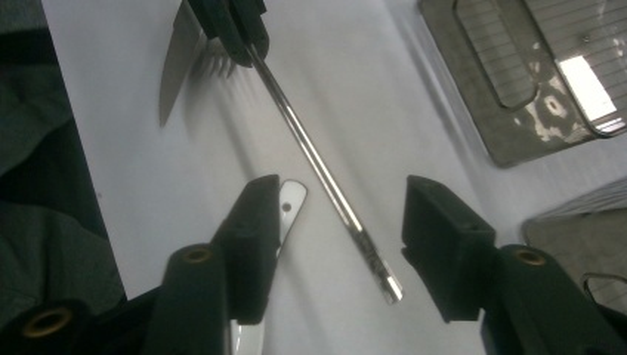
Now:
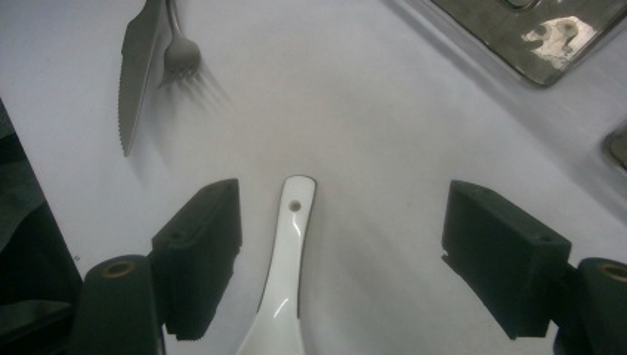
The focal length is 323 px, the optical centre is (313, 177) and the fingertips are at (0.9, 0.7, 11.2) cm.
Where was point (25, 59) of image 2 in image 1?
out of view
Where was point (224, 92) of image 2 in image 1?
[252, 88]
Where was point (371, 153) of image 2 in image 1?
[357, 178]
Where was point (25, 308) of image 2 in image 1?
[36, 212]
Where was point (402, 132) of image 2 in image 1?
[385, 169]
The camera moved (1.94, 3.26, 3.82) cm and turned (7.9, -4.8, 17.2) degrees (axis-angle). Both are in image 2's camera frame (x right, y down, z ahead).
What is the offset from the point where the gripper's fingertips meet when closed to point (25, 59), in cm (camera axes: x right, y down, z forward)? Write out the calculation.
Match in image 1: out of view, so can't triangulate
Estimated depth ≈ 21.3 cm
Right of the camera = (x - centre x) · depth / focal length = (25 - 313) · 21.3 / 323 = -19.0 cm
Down from the camera = (y - centre y) · depth / focal length = (59 - 177) · 21.3 / 323 = -7.8 cm
From the fingertips = (right, down, depth) - fingertips = (-19.0, -7.8, 21.3) - (0.9, 0.7, 11.2) = (-19.9, -8.5, 10.1) cm
Would closing now pinch that exact spot? no
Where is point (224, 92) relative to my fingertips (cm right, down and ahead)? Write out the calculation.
Match in image 1: (252, 88)
Lens distortion: small
Without the rotation = (252, 88) rotated by (-7.9, 4.8, -17.2) degrees = (264, 152)
Disparity in y = 152 - 92 = 60 px
Pixels from centre = 152 - 177 = -25 px
Depth = (focal length · move down - pixels from centre · move ahead) / disparity = (323 · 3.26 - (-25) · 3.82) / 60 = (1052.98 - (-95.5)) / 60 = 1148.48 / 60 = 19.1 cm
Right of the camera = (x - centre x) · depth / focal length = (224 - 313) · 19.1 / 323 = -5.3 cm
Down from the camera = (y - centre y) · depth / focal length = (92 - 177) · 19.1 / 323 = -5.0 cm
From the fingertips = (right, down, depth) - fingertips = (-5.3, -5.0, 19.1) - (0.9, 0.7, 11.2) = (-6.2, -5.7, 7.9) cm
Would closing now pinch that exact spot? no
